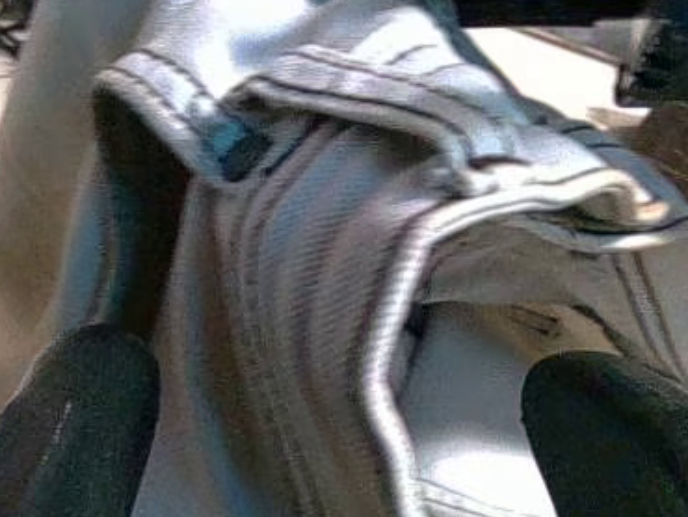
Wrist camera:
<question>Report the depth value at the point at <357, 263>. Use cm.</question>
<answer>8.2 cm.</answer>
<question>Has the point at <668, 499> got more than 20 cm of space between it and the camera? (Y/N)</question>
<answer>N.</answer>
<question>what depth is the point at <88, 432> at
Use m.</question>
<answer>0.072 m.</answer>
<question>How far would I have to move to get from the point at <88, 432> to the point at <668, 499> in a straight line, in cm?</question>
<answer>5.6 cm.</answer>
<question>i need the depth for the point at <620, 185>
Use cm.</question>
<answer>10.5 cm.</answer>
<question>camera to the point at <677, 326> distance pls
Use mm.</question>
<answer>130 mm.</answer>
